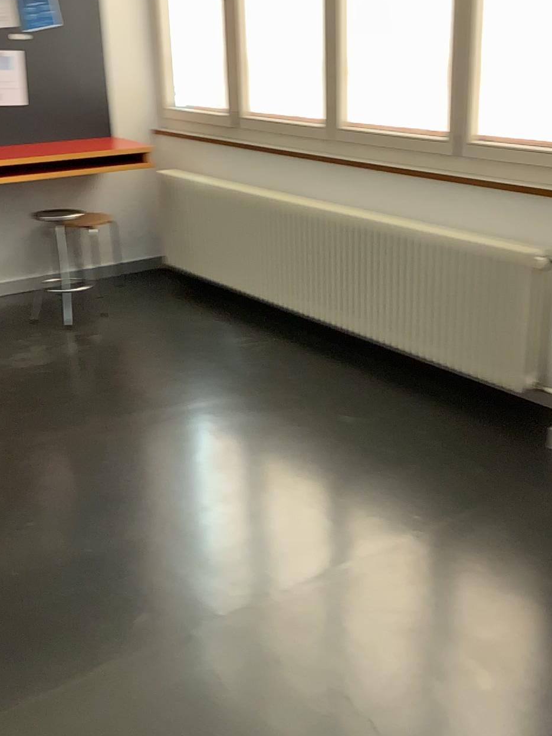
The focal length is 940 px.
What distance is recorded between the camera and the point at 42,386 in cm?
434

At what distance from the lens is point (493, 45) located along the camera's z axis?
12.7 ft

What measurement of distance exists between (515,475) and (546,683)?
1.14 m

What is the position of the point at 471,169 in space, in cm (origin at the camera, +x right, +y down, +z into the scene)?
(84, -85, 403)

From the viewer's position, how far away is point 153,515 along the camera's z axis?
10.4ft

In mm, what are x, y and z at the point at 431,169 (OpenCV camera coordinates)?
(704, -896, 4242)

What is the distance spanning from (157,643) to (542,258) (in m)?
2.16

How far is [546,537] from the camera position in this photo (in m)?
2.96

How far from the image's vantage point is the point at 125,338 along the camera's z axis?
500 cm

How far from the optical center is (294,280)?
4.99m

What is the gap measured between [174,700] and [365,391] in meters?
2.12

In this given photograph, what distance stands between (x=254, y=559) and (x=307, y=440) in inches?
35.2

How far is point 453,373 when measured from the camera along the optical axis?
13.8ft

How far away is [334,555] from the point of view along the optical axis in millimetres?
2911

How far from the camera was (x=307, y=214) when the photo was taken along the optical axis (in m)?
4.79

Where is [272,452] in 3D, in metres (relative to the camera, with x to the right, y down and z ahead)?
(-0.01, 0.33, 3.62)
